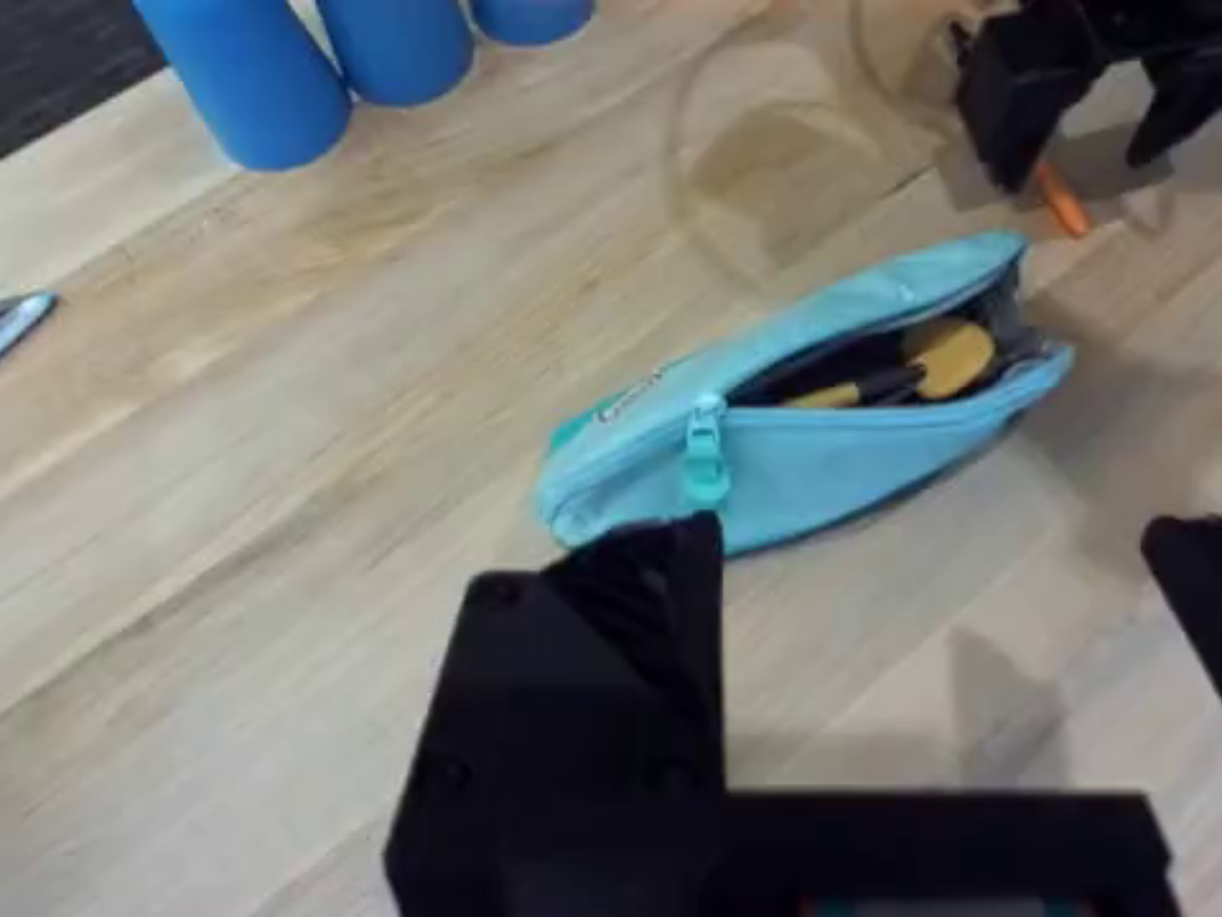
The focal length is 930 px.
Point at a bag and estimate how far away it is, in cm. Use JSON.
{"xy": [808, 419], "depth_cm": 36.5}
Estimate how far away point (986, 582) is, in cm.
42.0
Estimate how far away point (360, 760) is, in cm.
39.4
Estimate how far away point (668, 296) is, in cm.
46.8
